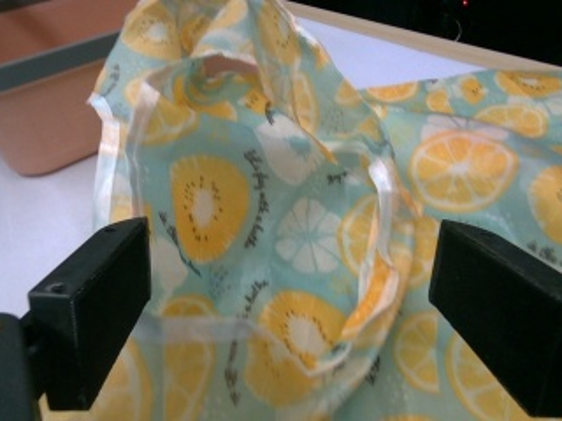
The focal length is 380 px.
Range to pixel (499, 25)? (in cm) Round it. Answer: Approximately 136 cm.
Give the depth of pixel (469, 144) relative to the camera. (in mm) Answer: 249 mm or so.
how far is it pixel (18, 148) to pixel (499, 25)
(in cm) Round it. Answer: Around 156 cm, point to point.
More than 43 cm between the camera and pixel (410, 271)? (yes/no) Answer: no
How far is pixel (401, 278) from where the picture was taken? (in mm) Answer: Maybe 193 mm.
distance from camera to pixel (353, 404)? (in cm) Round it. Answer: About 17 cm.
